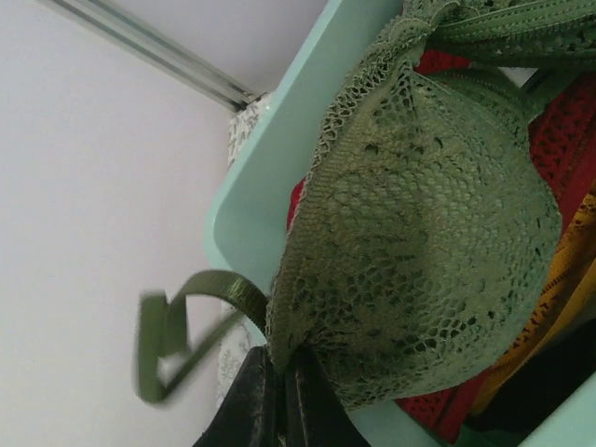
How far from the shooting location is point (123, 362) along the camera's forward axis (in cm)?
36.8

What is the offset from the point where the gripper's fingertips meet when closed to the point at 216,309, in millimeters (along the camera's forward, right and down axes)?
(371, -92, 66)

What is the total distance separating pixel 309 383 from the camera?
7.1 centimetres

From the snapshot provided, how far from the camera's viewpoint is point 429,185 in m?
0.089

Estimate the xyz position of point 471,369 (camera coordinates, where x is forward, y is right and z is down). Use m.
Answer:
(0.099, 0.042, 0.035)

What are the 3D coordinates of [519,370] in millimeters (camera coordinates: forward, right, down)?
(185, 98, 65)

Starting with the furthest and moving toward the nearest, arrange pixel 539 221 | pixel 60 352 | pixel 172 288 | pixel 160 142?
pixel 160 142
pixel 172 288
pixel 60 352
pixel 539 221

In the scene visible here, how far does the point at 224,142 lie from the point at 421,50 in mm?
474

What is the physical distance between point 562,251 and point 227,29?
436 millimetres

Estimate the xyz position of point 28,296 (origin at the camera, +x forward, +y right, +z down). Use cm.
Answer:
(32.1, -22.6, 6.1)

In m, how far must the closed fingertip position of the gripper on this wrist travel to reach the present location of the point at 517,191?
0.071

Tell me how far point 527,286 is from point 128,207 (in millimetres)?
391

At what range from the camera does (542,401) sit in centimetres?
18.4

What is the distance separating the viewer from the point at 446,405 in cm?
18.8

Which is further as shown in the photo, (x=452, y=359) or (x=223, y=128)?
(x=223, y=128)

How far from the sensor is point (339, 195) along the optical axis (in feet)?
0.272

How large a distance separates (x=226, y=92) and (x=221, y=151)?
8.7cm

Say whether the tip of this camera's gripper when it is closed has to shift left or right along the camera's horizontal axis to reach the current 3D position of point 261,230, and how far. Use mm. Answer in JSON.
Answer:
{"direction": "left", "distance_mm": 21}

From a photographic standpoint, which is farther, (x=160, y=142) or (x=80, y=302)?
(x=160, y=142)

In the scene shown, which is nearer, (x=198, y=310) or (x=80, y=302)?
(x=80, y=302)

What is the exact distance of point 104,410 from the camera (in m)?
0.346

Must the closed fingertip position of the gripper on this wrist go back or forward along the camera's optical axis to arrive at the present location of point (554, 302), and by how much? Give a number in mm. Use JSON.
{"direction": "forward", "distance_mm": 69}

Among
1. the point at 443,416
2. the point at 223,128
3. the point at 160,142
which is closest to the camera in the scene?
the point at 443,416

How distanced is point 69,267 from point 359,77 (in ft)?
1.148

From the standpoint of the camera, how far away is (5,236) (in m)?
0.318

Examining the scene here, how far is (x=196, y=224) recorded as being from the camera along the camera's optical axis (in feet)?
1.560

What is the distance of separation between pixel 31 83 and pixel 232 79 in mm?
260
